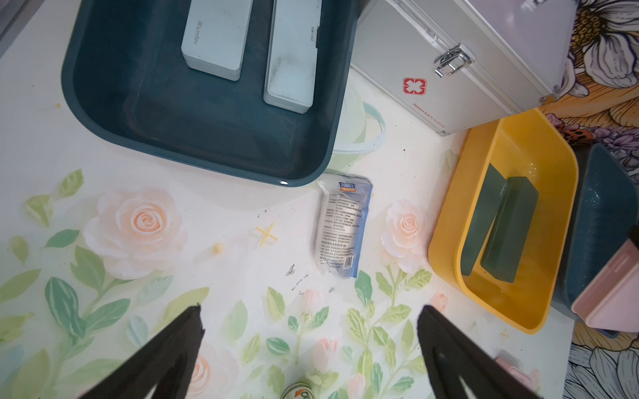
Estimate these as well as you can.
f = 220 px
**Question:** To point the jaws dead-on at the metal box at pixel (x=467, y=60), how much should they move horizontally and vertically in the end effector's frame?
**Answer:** 7.3 inches right and 3.9 inches up should do it.

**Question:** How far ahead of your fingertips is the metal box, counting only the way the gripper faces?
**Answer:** Something like 9.7 inches.

